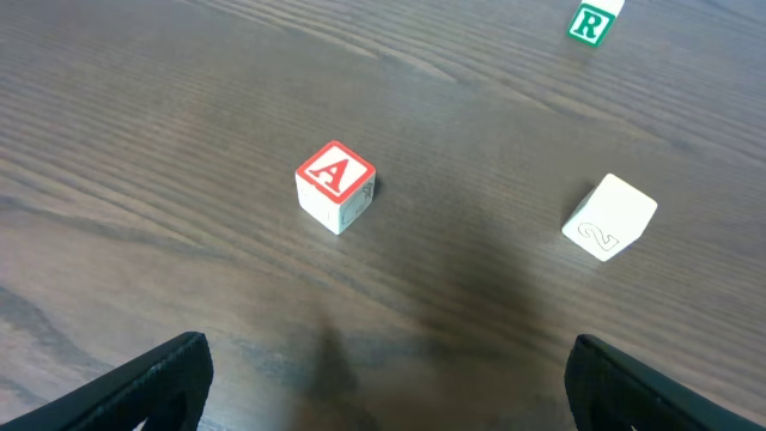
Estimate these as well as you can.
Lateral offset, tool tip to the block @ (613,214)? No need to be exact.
Around 12 centimeters to the right.
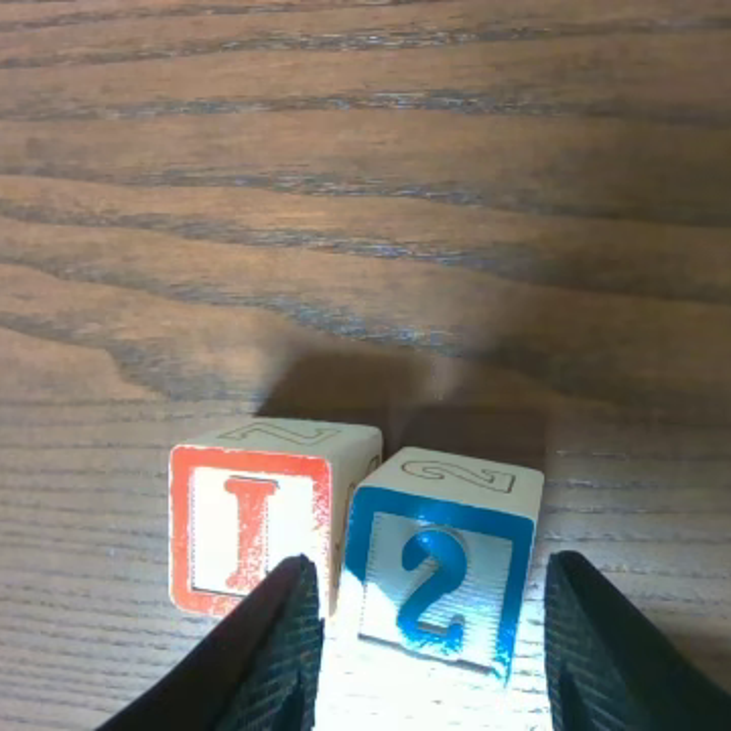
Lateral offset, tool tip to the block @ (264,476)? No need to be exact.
Around 3 centimeters to the left.
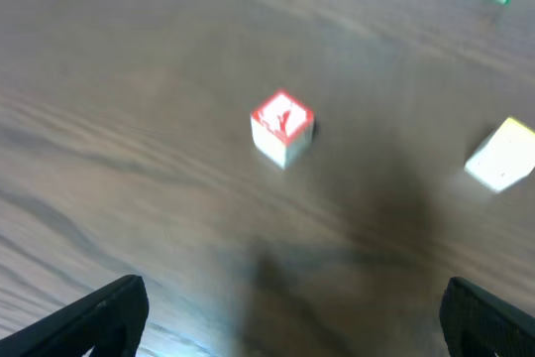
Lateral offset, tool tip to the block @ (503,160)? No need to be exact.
Around 14 centimeters to the right.
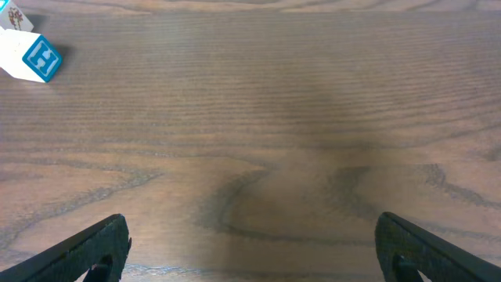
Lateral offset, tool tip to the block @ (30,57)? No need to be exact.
Around 18 centimeters to the left.
